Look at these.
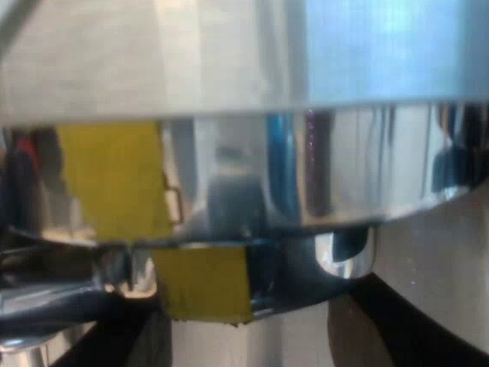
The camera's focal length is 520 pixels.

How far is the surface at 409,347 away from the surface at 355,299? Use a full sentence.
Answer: A straight line from the surface at 409,347 to the surface at 355,299 would be 1.8 cm long.
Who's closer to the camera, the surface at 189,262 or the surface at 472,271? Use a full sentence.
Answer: From the camera's viewpoint, the closer of the surface at 189,262 and the surface at 472,271 is the surface at 189,262.
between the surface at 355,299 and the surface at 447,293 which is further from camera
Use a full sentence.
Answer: Comparing the surface at 447,293 and the surface at 355,299, the more distant object is the surface at 447,293.
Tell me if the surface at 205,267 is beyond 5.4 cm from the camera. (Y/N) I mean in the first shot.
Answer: Y
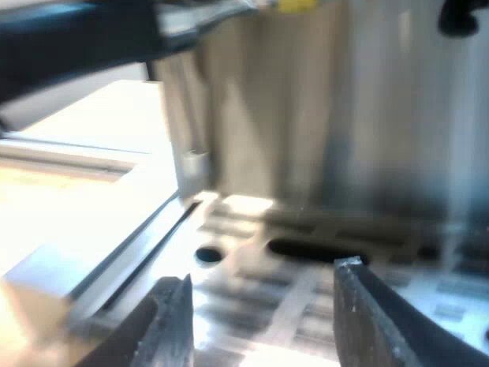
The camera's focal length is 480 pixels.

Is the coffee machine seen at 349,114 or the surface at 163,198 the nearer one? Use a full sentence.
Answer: Comparing the coffee machine seen at 349,114 and the surface at 163,198, the smaller distance from the camera belongs to the coffee machine seen at 349,114.
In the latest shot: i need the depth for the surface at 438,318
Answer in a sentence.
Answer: The camera's distance to the surface at 438,318 comes out to 20.8 cm.
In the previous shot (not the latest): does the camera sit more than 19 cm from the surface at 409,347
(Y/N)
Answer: N
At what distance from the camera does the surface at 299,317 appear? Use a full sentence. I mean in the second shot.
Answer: Looking through the camera, the surface at 299,317 is about 21.8 cm away.
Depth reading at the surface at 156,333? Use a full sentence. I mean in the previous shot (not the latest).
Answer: The estimated depth of the surface at 156,333 from the camera is 10.2 cm.
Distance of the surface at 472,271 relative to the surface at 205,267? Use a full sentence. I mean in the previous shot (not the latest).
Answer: The surface at 205,267 and the surface at 472,271 are 10.2 cm apart.
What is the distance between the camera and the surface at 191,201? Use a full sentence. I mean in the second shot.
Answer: The range from the camera to the surface at 191,201 is 31.9 cm.
